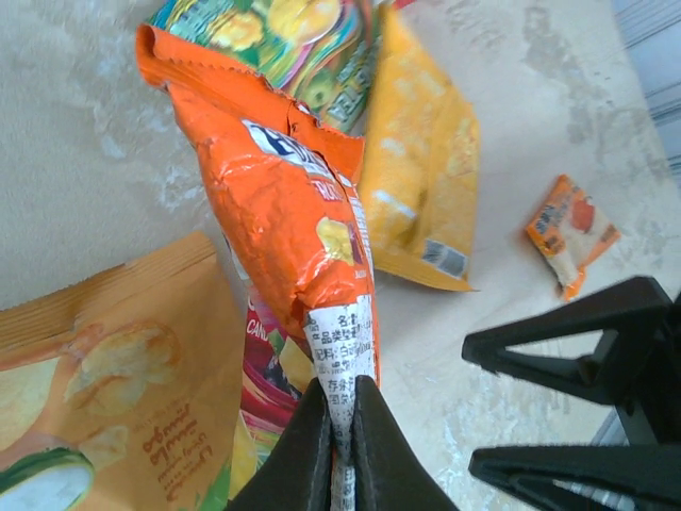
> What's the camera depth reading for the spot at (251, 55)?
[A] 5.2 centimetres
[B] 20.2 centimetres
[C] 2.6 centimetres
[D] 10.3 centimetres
B
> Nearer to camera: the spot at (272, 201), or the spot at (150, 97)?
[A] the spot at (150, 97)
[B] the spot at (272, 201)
B
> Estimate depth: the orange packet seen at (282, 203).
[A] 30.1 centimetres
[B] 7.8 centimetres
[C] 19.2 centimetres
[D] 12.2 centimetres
B
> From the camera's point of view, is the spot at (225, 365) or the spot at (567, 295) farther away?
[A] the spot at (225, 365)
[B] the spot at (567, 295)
B
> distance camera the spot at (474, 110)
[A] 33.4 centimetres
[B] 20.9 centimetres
A
